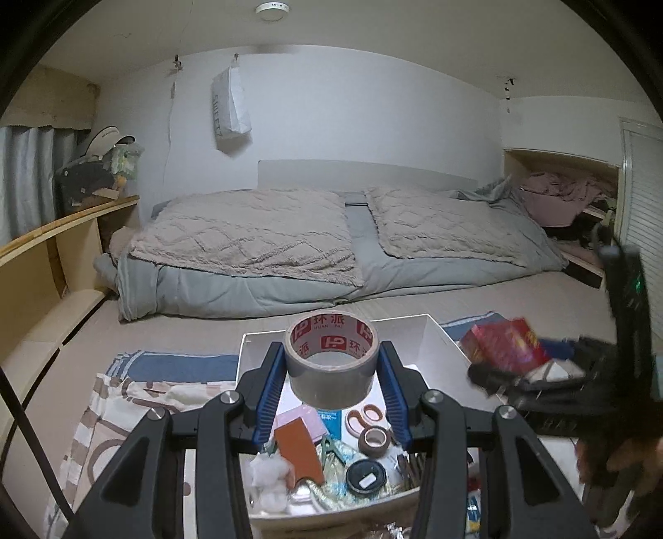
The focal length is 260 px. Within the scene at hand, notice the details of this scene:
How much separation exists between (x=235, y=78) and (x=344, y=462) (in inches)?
45.40

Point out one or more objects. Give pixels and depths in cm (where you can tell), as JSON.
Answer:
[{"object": "carton", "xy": [506, 344], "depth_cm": 15.7}, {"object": "wooden shelf", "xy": [50, 257]}, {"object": "orange card", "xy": [298, 452], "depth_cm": 26.7}, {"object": "black lid", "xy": [367, 477], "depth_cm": 23.6}, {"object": "white box", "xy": [435, 332], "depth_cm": 38.6}, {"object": "small tape roll", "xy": [375, 442], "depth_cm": 28.7}]

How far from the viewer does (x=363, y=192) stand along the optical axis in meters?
1.023

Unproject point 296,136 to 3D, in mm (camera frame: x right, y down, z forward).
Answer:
(-133, -610, 920)

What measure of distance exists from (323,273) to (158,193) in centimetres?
82.1

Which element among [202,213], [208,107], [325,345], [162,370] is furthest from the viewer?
[208,107]

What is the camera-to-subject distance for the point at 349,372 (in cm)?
9.9

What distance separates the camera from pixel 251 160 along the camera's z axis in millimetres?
923

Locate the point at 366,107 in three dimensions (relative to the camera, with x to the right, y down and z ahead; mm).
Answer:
(168, -780, 918)

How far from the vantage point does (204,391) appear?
36.3 centimetres

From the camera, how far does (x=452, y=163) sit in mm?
1108

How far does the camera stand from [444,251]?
32.08 inches

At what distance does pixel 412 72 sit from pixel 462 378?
4.266 ft

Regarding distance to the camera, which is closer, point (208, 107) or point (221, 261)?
point (221, 261)

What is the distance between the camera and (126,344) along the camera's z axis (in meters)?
0.462

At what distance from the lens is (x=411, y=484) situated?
0.711 ft

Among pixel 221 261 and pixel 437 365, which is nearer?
pixel 437 365

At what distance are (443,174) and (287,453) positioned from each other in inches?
51.56
